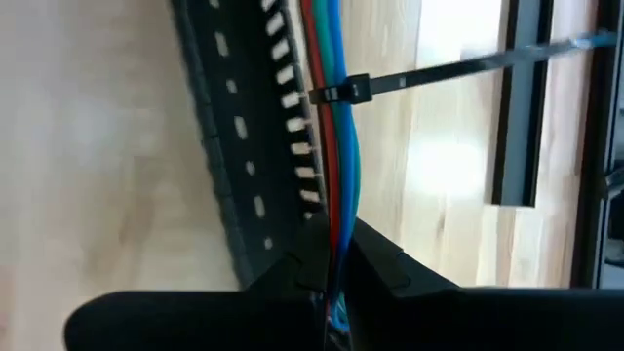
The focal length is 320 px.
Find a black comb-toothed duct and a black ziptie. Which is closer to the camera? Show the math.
Black comb-toothed duct: at (244, 146), depth ≈ 18.7 cm
Black ziptie: at (335, 95), depth ≈ 7.2 cm
Compare the depths: 7.2 < 18.7
Answer: black ziptie
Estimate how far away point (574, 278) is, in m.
0.339
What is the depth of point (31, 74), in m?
0.150
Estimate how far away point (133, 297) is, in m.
0.035
